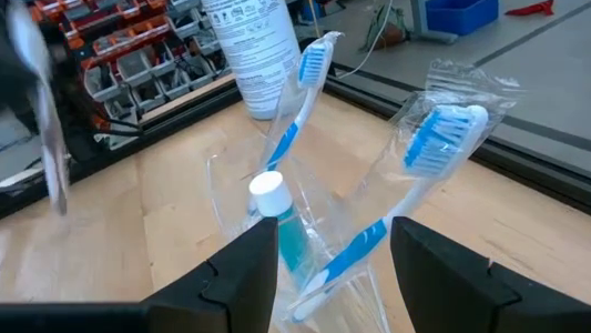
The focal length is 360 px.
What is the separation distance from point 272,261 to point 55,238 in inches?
18.17

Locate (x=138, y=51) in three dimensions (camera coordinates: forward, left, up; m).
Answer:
(2.035, 0.895, 0.652)

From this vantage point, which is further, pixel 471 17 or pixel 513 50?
pixel 471 17

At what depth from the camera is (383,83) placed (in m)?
2.438

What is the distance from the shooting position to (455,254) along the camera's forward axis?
77 mm

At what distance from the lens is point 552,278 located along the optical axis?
0.210 m

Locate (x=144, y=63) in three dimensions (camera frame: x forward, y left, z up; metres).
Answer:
(2.045, 0.861, 0.586)

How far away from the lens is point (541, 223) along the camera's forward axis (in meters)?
0.243

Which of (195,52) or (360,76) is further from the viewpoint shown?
(360,76)

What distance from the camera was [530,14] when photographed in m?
2.635

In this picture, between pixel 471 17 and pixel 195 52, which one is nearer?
pixel 195 52

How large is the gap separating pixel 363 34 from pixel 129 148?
9.856 feet

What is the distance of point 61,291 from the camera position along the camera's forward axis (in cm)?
35.2

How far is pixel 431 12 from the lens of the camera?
2.801m

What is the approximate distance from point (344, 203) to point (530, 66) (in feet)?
7.492

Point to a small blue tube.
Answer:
[284,225]

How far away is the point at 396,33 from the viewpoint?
9.635 ft

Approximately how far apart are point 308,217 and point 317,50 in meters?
0.168
